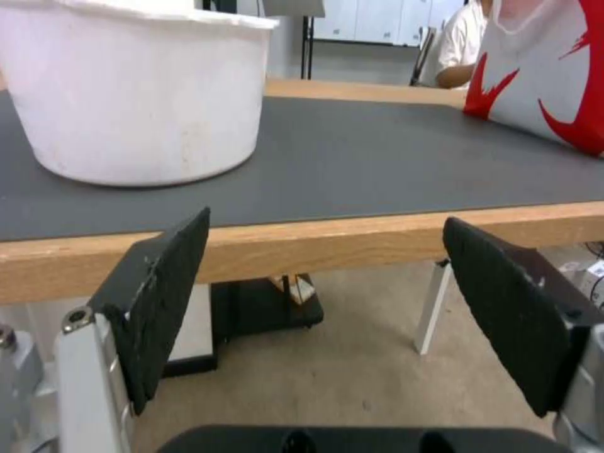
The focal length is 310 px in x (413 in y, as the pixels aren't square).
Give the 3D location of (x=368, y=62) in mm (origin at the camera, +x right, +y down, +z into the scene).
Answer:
(679, -1240, 3073)

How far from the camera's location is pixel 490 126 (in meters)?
0.53

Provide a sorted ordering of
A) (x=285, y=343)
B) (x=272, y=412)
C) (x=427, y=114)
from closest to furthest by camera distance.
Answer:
(x=427, y=114)
(x=272, y=412)
(x=285, y=343)

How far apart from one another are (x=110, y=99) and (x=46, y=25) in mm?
43

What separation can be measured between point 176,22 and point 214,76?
0.130ft

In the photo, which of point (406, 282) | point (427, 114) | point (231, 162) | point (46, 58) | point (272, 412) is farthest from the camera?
point (406, 282)

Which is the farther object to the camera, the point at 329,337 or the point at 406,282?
the point at 406,282

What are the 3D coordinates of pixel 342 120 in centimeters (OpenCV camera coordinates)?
(6.4, -12.3, 47.3)

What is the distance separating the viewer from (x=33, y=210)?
215mm

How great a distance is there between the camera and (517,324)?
88 mm

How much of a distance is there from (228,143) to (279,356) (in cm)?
99.3

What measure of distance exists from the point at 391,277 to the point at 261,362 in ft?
2.61

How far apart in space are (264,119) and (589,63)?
42.7 centimetres

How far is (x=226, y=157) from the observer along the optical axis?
276mm

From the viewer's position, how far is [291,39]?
9.195 ft

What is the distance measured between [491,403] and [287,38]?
101.56 inches

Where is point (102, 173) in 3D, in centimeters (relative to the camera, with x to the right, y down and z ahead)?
(-15.2, -3.1, 23.5)

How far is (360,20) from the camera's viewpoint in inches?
108.65

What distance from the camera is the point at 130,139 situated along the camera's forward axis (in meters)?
0.23

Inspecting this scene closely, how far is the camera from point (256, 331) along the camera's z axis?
120.5 centimetres

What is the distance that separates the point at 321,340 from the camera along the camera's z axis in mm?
1244

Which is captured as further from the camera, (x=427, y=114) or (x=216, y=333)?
(x=216, y=333)

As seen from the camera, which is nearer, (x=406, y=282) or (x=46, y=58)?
(x=46, y=58)
